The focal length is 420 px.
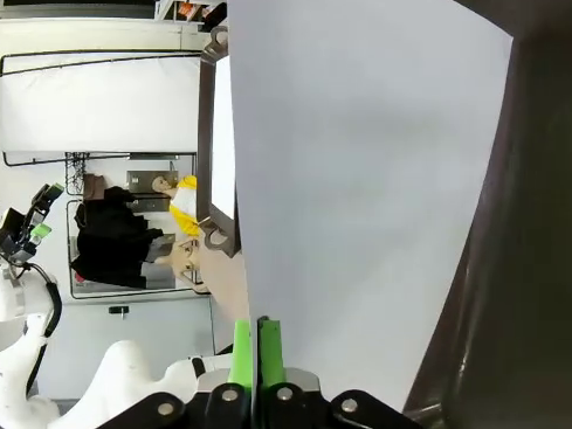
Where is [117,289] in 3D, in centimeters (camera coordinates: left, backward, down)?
(184.4, -435.0, 82.4)

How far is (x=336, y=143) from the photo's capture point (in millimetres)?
147

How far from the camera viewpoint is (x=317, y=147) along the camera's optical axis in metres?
0.14

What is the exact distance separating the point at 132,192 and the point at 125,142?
0.59 metres

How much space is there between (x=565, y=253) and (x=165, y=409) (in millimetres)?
212

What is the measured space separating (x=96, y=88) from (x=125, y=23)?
770mm

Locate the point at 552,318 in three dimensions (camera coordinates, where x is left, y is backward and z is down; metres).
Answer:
(-0.153, -0.202, 0.058)

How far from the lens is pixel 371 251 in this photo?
16.9 centimetres

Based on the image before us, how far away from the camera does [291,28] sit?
12.6cm

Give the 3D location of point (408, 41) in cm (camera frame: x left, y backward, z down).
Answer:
(-5.0, -15.4, -6.9)

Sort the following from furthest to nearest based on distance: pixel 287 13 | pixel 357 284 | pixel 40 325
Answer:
pixel 40 325 → pixel 357 284 → pixel 287 13

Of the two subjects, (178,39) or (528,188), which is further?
(178,39)

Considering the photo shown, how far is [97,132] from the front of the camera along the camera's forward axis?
3.73m

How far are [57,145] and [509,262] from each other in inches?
165.84

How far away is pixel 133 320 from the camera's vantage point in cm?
446.4

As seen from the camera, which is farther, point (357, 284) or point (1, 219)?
point (1, 219)

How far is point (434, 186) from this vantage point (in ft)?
0.60

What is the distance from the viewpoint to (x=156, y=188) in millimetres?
4189

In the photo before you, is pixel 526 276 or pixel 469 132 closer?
pixel 469 132

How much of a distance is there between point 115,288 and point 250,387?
4.69 meters

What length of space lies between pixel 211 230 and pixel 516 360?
2.290 feet

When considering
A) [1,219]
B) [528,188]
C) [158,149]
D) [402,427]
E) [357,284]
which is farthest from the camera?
[158,149]

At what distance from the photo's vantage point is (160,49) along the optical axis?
3.93 metres
